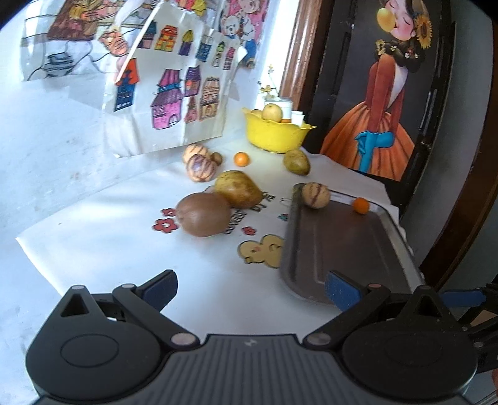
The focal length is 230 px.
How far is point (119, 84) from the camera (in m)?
0.244
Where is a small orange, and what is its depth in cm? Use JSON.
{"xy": [361, 205], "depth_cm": 39.3}
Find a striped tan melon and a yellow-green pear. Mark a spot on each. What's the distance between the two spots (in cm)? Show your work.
Striped tan melon: pixel (314, 194), depth: about 36.3 cm
Yellow-green pear: pixel (239, 188), depth: about 30.5 cm
Gap in the image plane: about 11.8 cm
Depth gap = 36.3 - 30.5 = 5.8 cm
Distance = sqrt(gap in the image plane^2 + depth gap^2) = sqrt(11.8^2 + 5.8^2) = 13.1 cm
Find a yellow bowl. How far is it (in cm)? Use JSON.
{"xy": [274, 132], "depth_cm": 56.9}
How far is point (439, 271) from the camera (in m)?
0.751
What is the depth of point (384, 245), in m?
0.322
